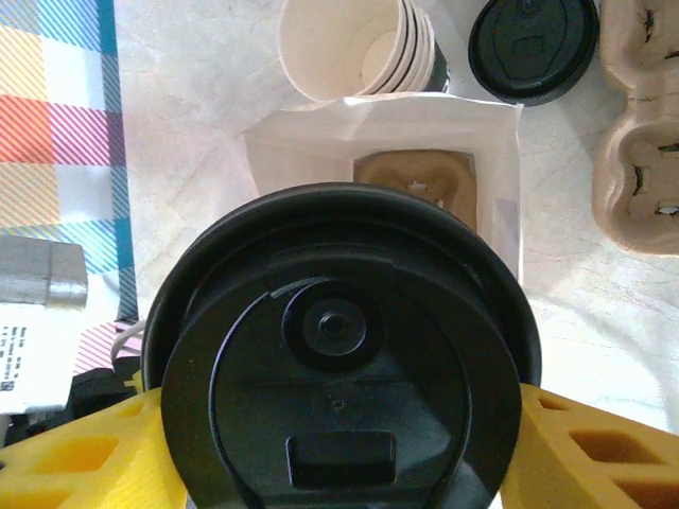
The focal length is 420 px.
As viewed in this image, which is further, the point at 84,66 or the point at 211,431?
the point at 84,66

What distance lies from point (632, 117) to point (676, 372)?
22.0cm

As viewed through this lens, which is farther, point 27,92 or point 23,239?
point 27,92

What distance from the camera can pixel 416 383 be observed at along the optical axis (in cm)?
7.6

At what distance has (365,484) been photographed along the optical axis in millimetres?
81

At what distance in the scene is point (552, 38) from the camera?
0.979 ft

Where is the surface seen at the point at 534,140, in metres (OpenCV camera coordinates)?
(0.180, -0.104, 0.373)

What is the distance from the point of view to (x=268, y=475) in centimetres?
8.1

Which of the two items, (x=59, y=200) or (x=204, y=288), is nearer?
(x=204, y=288)

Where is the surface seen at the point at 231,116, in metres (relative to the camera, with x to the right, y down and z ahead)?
(-0.131, -0.179, 0.531)

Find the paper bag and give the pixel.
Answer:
(308, 143)

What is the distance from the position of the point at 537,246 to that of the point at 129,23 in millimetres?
618

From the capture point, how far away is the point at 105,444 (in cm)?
7.0

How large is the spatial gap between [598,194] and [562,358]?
0.551 feet

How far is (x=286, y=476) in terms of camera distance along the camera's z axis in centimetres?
8.0

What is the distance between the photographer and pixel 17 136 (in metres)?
0.562

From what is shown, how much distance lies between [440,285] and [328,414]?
1.25 inches

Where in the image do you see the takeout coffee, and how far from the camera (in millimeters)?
(337, 350), 75 millimeters

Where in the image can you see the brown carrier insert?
(417, 177)

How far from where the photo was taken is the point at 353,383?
3.00 inches
